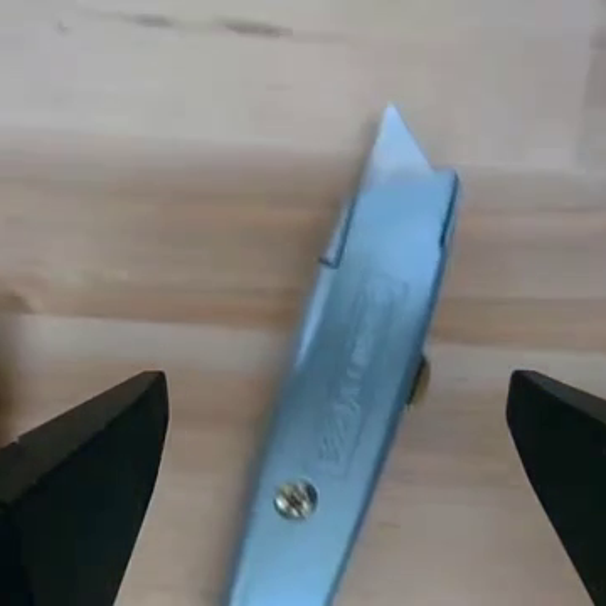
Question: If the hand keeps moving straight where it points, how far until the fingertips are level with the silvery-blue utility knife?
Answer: roughly 0.5 in

